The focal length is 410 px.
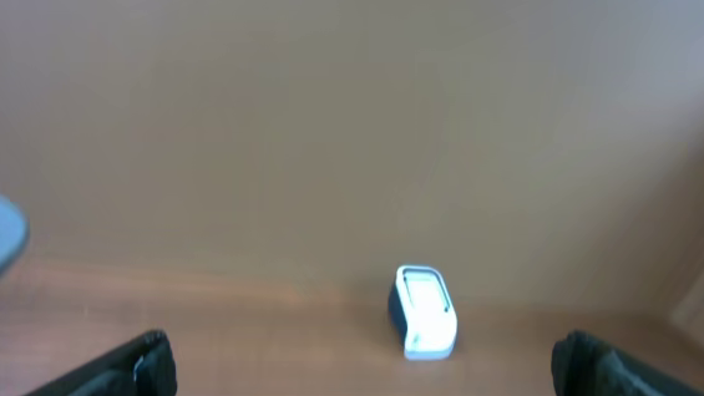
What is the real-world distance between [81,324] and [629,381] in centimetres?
64.4

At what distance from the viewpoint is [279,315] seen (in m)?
0.65

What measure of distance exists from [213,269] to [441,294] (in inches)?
15.06

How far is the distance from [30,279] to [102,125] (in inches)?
10.19

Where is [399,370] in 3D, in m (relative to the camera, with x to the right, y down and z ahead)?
(0.071, 0.257, 0.592)

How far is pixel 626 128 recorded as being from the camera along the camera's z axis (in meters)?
0.70

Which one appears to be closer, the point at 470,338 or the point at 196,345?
the point at 196,345

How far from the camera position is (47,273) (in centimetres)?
62.1

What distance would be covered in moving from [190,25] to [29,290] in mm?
434

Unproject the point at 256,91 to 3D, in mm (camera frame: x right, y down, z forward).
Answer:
(-133, -148, 572)

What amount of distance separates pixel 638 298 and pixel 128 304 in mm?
1039

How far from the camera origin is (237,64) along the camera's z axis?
1.816ft

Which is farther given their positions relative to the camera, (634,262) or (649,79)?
(634,262)

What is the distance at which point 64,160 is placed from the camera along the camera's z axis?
569 mm

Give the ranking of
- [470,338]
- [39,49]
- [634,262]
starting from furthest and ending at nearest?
[634,262] > [470,338] > [39,49]

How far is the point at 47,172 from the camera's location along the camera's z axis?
57.3 cm

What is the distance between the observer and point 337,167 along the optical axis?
642 millimetres

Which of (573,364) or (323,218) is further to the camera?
(323,218)

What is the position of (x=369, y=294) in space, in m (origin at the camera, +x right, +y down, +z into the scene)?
(0.033, 0.180, 0.751)

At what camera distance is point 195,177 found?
61.1 centimetres

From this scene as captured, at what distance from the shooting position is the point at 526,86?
63.2 centimetres

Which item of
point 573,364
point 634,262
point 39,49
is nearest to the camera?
point 573,364

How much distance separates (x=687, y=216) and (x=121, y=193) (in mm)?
1070
